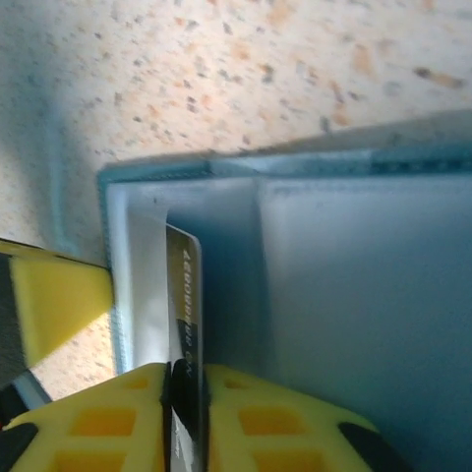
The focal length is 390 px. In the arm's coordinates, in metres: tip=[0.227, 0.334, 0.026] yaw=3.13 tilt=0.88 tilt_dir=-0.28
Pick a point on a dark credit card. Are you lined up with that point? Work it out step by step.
Dark credit card: pixel (186, 285)
Where the gripper would land if lowered vertically: (185, 382)
Offset right in the picture ≈ 0.002 m
Offset up in the picture ≈ 0.026 m
Picture right, in the arm's axes = (cos(yaw), sin(yaw)) = (cos(3.13), sin(3.13)) = (-1.000, 0.012)
Picture up, in the arm's axes = (-sin(yaw), cos(yaw)) = (-0.012, -1.000)
Move = offset right × picture right + offset up × picture up = 0.002 × (-1.000, 0.012) + 0.026 × (-0.012, -1.000) = (-0.002, -0.026) m
Target = tip + move = (0.227, 0.334) + (-0.002, -0.026) = (0.225, 0.308) m
Distance to move = √((-0.002)² + (-0.026)²) = 0.026 m
Lined up (within 0.02 m)? 0.026 ≥ 0.02, so no
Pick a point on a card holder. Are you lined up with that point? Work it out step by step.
Card holder: pixel (354, 285)
Where the gripper would land if lowered vertically: (185, 382)
Offset right in the picture ≈ 0.031 m
Offset up in the picture ≈ 0.030 m
Picture right, in the arm's axes = (cos(yaw), sin(yaw)) = (cos(3.13), sin(3.13)) = (-1.000, 0.012)
Picture up, in the arm's axes = (-sin(yaw), cos(yaw)) = (-0.012, -1.000)
Move = offset right × picture right + offset up × picture up = 0.031 × (-1.000, 0.012) + 0.030 × (-0.012, -1.000) = (-0.031, -0.030) m
Target = tip + move = (0.227, 0.334) + (-0.031, -0.030) = (0.196, 0.304) m
Distance to move = √((-0.031)² + (-0.030)²) = 0.043 m
Lined up (within 0.02 m)? 0.043 ≥ 0.02, so no
